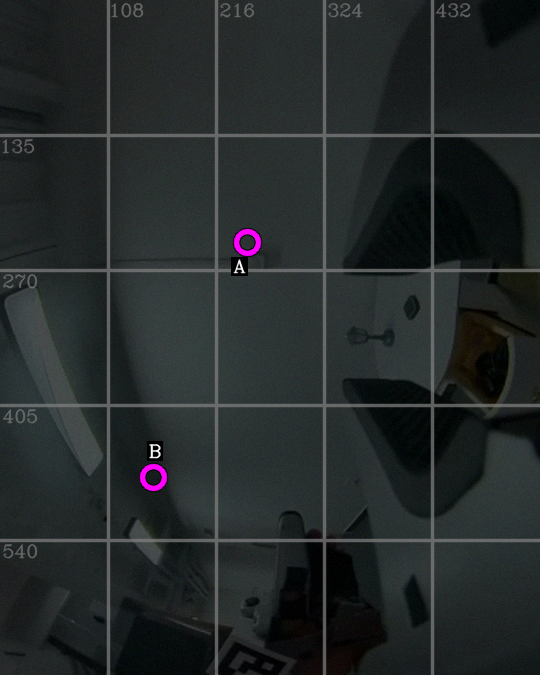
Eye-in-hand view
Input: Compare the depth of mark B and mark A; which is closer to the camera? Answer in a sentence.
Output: In the comparison between mark B and mark A, the closer to the camera is mark A.
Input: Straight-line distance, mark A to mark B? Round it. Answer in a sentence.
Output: Taking depth into account, mark A and mark B are 2.6 metres apart.
